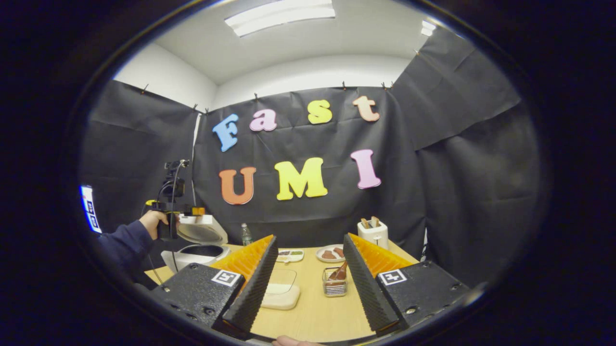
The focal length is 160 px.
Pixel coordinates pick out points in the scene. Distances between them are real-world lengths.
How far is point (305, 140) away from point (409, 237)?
1.175m

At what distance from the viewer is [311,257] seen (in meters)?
0.715

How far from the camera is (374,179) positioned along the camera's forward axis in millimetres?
984

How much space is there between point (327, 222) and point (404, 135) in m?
0.951

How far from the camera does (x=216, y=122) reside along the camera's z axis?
1164 millimetres

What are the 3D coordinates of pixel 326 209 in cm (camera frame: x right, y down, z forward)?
(11.2, 25.9, 100.1)

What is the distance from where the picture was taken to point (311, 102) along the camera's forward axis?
122.2cm

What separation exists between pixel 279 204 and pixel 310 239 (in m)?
0.345

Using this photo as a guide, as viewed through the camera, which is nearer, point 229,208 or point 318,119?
point 229,208

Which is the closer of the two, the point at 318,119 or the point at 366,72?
the point at 318,119

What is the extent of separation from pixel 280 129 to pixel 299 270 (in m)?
1.094

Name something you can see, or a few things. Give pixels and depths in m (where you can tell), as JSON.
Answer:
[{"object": "white toaster", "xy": [374, 232], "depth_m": 0.604}, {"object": "clear chopstick holder", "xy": [335, 284]}, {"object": "wooden table", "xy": [317, 312]}, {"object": "cooker", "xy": [192, 257]}]

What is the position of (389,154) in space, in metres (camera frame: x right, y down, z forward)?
(0.594, -0.176, 1.026)

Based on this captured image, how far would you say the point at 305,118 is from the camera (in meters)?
1.192

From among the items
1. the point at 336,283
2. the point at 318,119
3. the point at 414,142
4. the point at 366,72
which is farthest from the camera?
the point at 366,72

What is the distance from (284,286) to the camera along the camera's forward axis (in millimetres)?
436

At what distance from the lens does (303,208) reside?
3.367ft

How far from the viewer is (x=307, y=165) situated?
1.093m
